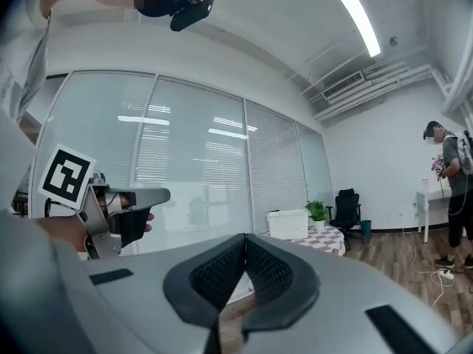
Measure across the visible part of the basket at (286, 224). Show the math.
Physical size ≈ 33.2 cm
Edges: (268, 227), (308, 223)
Size in the image = √((308 − 268)² + (227 − 223)²) = 40 px
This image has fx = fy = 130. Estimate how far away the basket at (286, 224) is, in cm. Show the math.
Distance = focal length × physical size ÷ size in the image = 130 × 33.2 ÷ 40 = 107.9 cm
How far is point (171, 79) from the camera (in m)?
1.10
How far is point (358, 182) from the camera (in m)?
2.23
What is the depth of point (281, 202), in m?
1.60
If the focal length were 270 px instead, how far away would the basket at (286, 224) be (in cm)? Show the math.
Distance = focal length × physical size ÷ size in the image = 270 × 33.2 ÷ 40 = 224.1 cm
